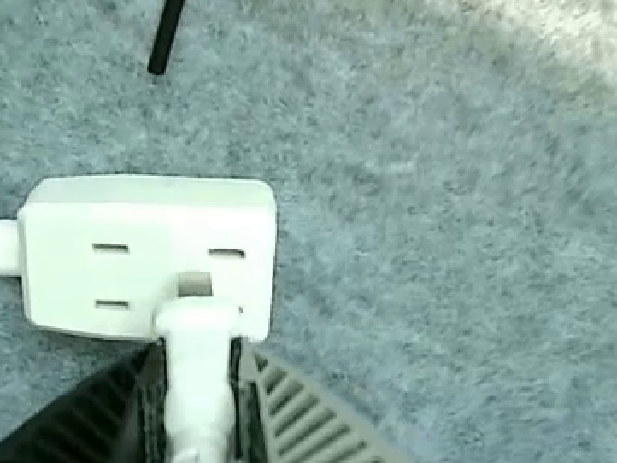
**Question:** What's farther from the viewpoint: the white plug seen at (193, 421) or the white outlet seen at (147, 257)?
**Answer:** white outlet

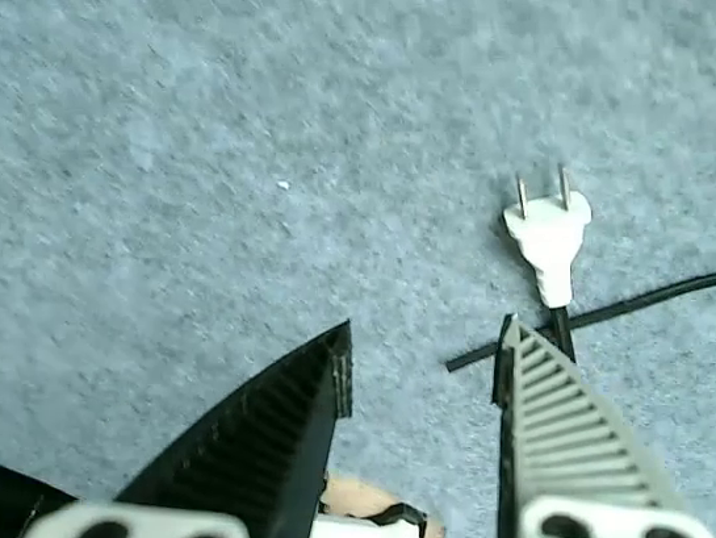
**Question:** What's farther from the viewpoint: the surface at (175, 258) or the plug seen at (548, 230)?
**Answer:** surface at (175, 258)

